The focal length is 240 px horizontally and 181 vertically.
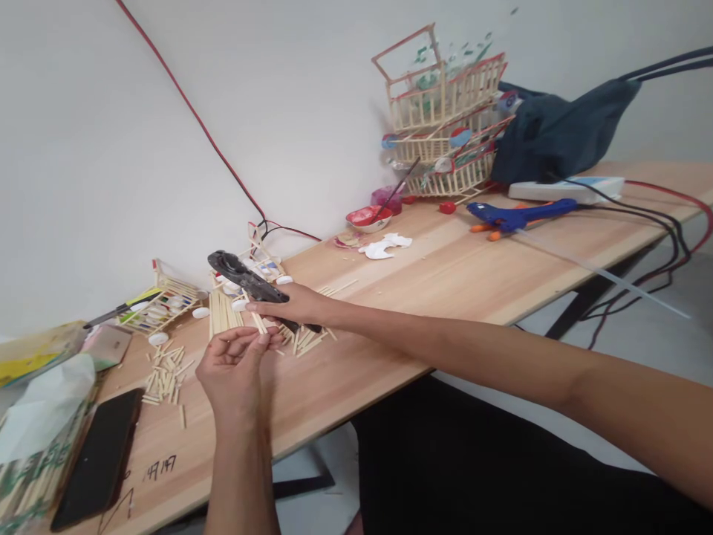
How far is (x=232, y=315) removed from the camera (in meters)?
0.412

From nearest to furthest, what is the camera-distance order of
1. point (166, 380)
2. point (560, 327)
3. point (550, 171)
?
point (166, 380), point (550, 171), point (560, 327)

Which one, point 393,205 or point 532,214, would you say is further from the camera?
point 393,205

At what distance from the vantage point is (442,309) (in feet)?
1.128

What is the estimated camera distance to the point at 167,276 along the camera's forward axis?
0.397m

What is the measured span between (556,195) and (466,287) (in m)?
0.264

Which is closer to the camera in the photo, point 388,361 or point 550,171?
point 388,361

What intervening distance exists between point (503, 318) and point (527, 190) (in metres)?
0.333

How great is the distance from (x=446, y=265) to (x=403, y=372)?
22.5cm

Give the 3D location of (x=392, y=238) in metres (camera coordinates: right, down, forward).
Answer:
(0.065, -0.073, 0.481)

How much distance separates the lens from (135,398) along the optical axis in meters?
0.305

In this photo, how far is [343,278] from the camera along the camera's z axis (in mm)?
437

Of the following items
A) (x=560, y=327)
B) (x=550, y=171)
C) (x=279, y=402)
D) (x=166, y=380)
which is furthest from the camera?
(x=560, y=327)

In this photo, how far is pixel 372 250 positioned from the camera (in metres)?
0.466

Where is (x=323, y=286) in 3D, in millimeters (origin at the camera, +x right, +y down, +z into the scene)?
(-61, 46, 431)

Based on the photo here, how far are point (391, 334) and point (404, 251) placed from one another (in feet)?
0.784

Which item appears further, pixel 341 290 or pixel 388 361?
pixel 341 290

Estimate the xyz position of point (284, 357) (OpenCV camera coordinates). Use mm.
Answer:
(-105, 173, 327)

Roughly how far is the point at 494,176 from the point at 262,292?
1.686 ft

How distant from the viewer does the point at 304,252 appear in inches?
21.51

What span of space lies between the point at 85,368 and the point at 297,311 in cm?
43.2

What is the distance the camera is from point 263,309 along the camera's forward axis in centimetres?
27.9

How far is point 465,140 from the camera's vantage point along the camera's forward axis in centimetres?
39.8
